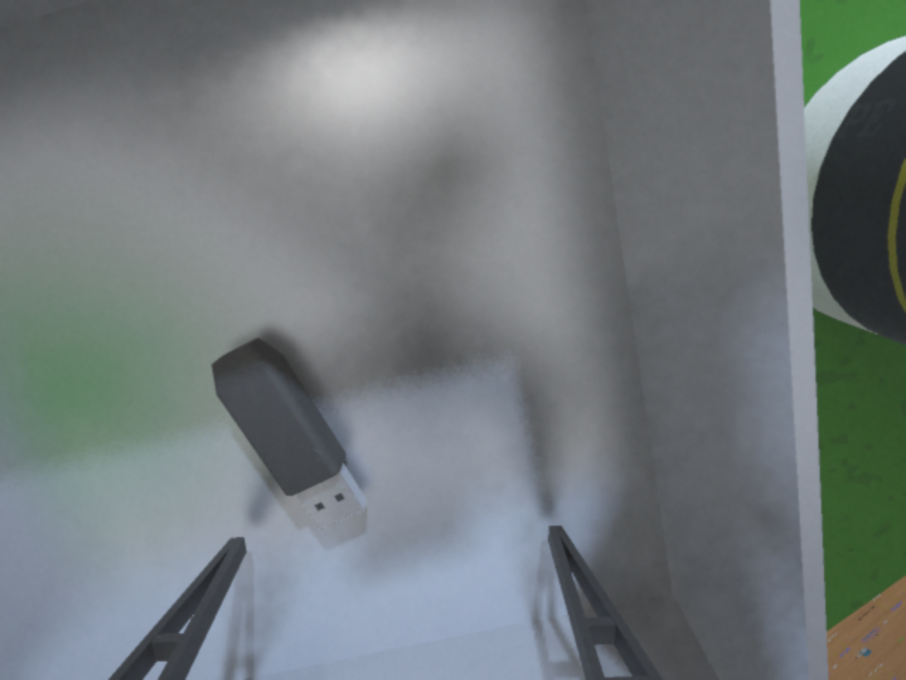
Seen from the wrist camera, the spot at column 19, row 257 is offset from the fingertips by 8 centimetres to the left.
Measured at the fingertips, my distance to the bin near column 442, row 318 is 6 centimetres.
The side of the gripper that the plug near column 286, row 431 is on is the left.
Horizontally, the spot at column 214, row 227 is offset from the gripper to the left.
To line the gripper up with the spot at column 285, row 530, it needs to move 3 centimetres to the left.
